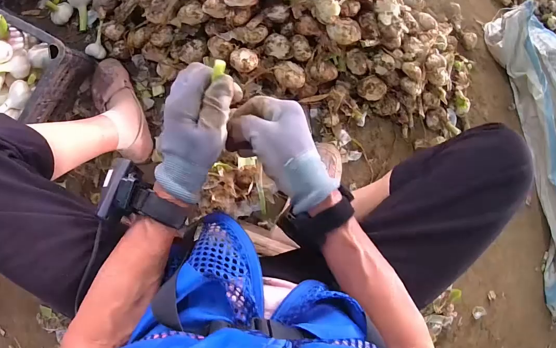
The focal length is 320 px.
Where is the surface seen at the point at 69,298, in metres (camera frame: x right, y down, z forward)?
(-0.228, 0.133, 0.281)

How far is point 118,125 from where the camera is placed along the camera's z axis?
0.516 m

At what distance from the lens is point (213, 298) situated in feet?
0.914

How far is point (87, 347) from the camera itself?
22.9 cm

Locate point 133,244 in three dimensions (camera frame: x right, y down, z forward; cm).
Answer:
(-14.0, 6.6, 28.4)

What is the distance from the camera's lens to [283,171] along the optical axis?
0.299m

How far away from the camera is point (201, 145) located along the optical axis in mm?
285

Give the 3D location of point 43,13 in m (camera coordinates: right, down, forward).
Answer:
(-0.515, -0.408, 0.539)

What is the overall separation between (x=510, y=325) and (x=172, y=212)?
1.034 metres

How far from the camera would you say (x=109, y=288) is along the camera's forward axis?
26.2 cm

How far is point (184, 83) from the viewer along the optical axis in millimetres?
294

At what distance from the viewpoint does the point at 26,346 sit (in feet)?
1.728

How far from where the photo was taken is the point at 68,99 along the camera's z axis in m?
0.587
